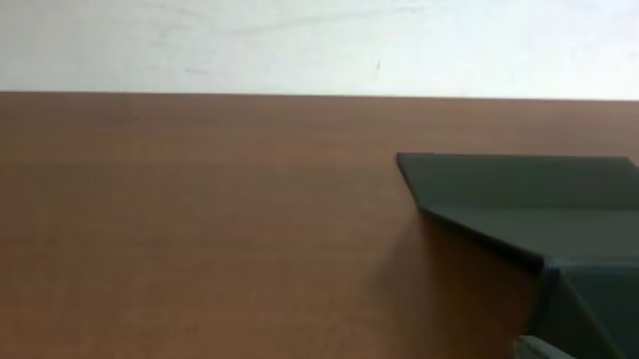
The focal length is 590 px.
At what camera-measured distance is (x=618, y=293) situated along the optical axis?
0.953 ft

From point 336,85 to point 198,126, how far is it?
0.548ft

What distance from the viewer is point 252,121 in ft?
1.914

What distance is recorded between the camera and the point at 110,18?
1.873 ft

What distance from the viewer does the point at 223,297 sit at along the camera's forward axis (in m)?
0.362

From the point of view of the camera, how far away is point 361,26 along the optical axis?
614mm

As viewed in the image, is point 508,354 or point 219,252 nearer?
point 508,354

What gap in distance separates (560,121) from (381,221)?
0.928 feet

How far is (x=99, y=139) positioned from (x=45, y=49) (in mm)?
141

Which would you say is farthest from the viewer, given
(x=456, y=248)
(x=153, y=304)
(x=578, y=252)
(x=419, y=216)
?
(x=419, y=216)

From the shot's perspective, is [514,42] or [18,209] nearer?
[18,209]

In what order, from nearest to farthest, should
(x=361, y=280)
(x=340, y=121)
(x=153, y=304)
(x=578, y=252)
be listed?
(x=578, y=252) → (x=153, y=304) → (x=361, y=280) → (x=340, y=121)

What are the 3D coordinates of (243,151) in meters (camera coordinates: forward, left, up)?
(0.526, 0.070, 0.025)

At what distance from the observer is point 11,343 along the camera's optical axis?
307 mm

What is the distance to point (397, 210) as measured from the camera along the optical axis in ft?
1.528

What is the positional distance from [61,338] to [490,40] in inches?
20.25

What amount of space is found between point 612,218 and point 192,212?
12.00 inches

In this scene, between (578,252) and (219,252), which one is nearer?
(578,252)

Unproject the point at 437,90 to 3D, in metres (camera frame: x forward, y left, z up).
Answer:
(0.663, -0.125, 0.098)

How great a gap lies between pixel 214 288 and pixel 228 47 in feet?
1.042

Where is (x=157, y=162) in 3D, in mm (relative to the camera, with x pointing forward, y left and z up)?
(496, 142, 15)

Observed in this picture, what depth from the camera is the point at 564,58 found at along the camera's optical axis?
0.660 meters

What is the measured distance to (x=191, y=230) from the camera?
417 millimetres
